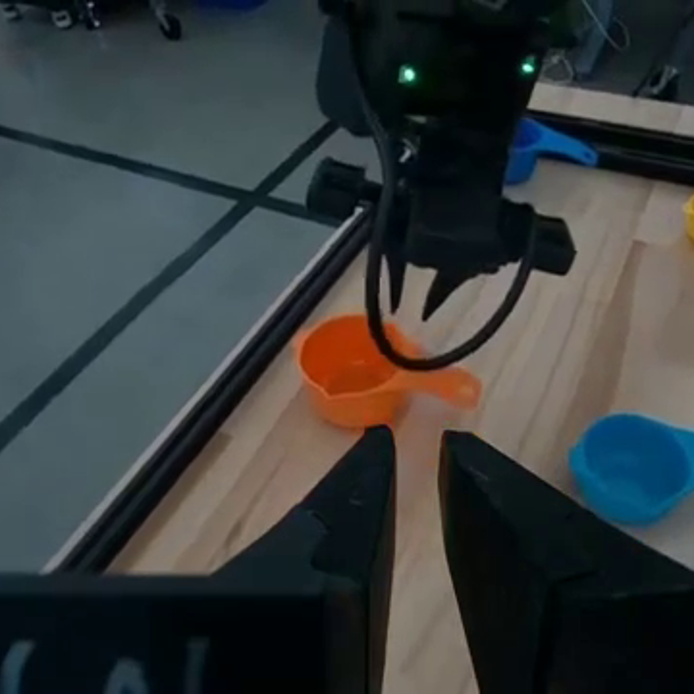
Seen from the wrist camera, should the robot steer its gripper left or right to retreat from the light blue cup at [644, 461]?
Left.

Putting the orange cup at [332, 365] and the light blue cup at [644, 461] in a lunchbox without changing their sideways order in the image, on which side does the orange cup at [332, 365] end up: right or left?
Left.

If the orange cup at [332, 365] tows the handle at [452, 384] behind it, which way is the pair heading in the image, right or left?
Left.

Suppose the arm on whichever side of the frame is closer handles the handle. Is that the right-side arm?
Yes.

